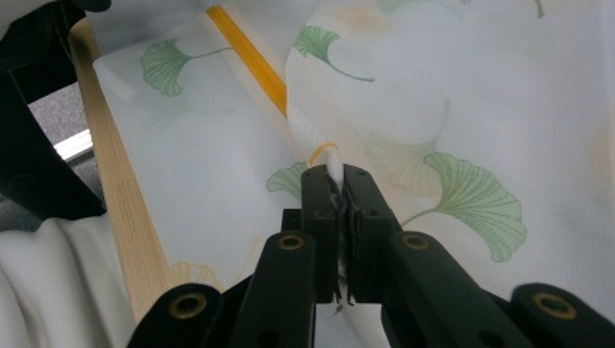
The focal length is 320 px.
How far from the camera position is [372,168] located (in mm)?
157

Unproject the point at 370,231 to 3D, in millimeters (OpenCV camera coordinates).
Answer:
(16, 14, 78)

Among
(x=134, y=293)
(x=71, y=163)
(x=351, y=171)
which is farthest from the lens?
(x=71, y=163)

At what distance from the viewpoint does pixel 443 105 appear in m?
0.171

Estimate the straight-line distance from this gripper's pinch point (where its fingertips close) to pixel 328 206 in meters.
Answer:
0.028

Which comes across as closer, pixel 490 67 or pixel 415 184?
pixel 415 184

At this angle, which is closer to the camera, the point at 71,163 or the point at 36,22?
the point at 36,22

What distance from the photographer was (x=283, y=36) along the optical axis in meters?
0.212

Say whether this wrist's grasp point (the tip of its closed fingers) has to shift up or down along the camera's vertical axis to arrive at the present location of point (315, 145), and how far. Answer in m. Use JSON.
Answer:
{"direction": "up", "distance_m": 0.021}

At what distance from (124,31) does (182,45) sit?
0.065 meters

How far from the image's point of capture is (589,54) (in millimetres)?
176

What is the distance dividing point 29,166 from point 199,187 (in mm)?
263

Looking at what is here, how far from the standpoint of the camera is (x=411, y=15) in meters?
0.208

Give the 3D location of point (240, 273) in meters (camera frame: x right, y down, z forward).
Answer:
(-0.030, 0.045, 0.141)

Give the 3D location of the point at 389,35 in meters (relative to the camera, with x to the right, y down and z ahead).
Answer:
(0.053, -0.089, 0.201)

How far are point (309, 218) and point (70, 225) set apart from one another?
0.303 m

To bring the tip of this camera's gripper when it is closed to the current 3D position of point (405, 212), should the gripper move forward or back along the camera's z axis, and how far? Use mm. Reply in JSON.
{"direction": "forward", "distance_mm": 31}

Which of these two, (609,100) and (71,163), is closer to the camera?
(609,100)

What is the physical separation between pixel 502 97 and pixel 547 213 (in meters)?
0.067

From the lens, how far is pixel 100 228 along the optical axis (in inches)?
11.18

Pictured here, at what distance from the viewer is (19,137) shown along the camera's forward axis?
0.290 metres

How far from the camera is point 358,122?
17.2 cm

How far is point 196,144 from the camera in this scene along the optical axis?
0.177 meters

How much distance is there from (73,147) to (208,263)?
3.667 feet

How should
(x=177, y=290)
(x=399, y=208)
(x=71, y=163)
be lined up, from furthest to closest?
1. (x=71, y=163)
2. (x=399, y=208)
3. (x=177, y=290)

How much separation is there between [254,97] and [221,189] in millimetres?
61

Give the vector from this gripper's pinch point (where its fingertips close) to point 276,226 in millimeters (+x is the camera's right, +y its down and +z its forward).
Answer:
(-23, 19, 37)
